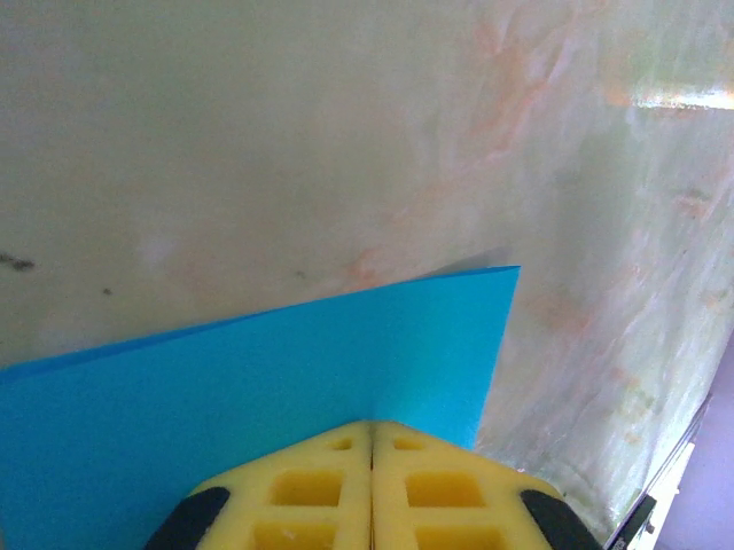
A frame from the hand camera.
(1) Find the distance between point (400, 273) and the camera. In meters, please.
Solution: 0.085 m
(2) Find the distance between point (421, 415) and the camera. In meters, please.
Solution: 0.103 m
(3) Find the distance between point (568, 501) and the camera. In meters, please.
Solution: 0.234 m
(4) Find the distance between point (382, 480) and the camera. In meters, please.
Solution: 0.067 m
